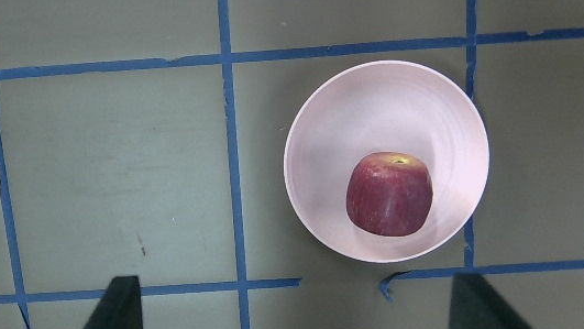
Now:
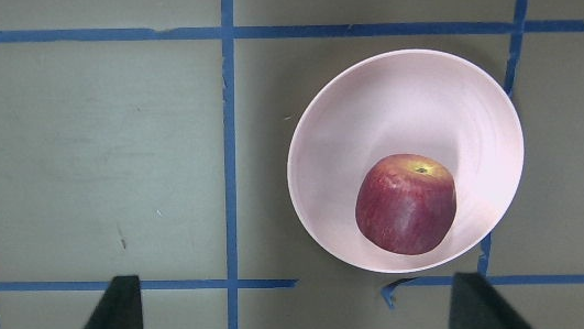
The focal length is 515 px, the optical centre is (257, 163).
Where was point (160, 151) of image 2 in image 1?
[173, 164]
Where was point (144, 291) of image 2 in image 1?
[161, 295]
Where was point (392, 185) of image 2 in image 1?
[373, 174]
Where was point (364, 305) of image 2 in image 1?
[364, 300]
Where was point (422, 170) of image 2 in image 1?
[400, 161]
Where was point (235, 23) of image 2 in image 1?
[233, 50]
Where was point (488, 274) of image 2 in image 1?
[475, 265]
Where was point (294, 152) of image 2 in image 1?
[288, 156]
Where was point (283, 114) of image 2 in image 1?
[277, 126]
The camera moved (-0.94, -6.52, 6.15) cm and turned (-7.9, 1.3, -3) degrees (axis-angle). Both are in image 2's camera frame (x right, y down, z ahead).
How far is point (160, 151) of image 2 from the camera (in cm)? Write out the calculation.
In image 1: (173, 164)
Lens distortion: small
Without the rotation = (173, 164) rotated by (7.9, -1.3, 3) degrees = (162, 88)
Disparity in y = 88 - 151 = -63 px
Pixels from centre = 88 - 163 = -75 px
Depth = (focal length * move down - pixels from centre * move ahead) / disparity = (515 * (-6.52) - (-75) * 6.15) / (-63) = (-3357.8 - (-461.25)) / (-63) = -2896.55 / (-63) = 46.0 cm
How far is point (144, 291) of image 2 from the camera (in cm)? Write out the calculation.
In image 1: (161, 295)
Lens distortion: small
Without the rotation = (161, 295) rotated by (7.9, -1.3, 3) degrees = (147, 217)
Disparity in y = 217 - 291 = -74 px
Pixels from centre = 217 - 163 = 54 px
Depth = (focal length * move down - pixels from centre * move ahead) / disparity = (515 * (-6.52) - 54 * 6.15) / (-74) = (-3357.8 - 332.1) / (-74) = -3689.9 / (-74) = 49.9 cm
